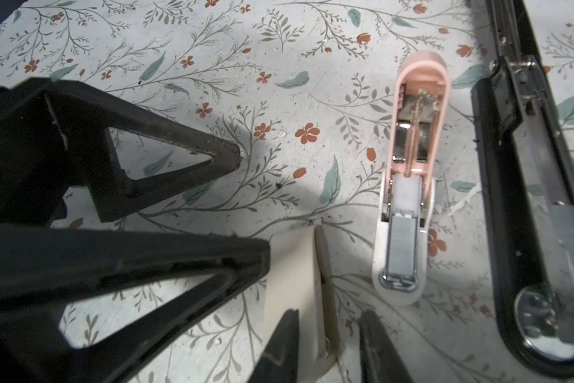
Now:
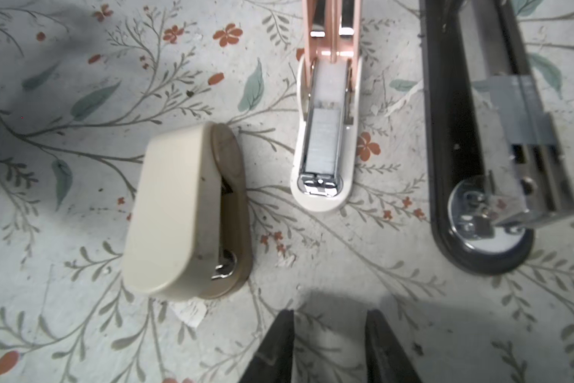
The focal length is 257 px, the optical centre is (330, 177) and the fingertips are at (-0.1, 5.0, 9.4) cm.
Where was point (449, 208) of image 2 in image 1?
[515, 312]
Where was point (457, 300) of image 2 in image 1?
out of view
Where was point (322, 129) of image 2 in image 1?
[402, 236]
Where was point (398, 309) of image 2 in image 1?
out of view
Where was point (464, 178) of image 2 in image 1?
[528, 284]
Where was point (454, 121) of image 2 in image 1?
[515, 230]
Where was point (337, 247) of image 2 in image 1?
[413, 336]
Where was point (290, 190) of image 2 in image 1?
[370, 281]
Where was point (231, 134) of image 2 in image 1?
[318, 228]
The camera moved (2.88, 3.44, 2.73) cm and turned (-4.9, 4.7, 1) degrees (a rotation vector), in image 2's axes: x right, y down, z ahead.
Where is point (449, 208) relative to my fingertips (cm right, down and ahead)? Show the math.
In image 1: (515, 312)
Lens distortion: small, but non-square pixels can throw off triangulation
Estimated depth: about 10.1 cm
Right of the camera = (x - centre x) * depth / focal length = (449 - 330) * 10.1 / 257 = 4.7 cm
Down from the camera = (y - centre y) * depth / focal length = (208 - 177) * 10.1 / 257 = 1.2 cm
Offset = (right, down, depth) - fingertips = (4.7, 1.2, 10.1) - (-0.1, 5.0, 9.4) = (4.8, -3.8, 0.7) cm
Between the fingers? no
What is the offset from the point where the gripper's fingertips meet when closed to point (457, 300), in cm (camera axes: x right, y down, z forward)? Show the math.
In image 1: out of view, so can't triangulate
Estimated depth: about 9.9 cm
Right of the camera: about 4.9 cm
Down from the camera: about 4.4 cm
Offset = (right, down, depth) - fingertips = (4.9, 4.4, 9.9) - (-0.1, 5.0, 9.4) = (5.0, -0.6, 0.5) cm
Between the fingers? no
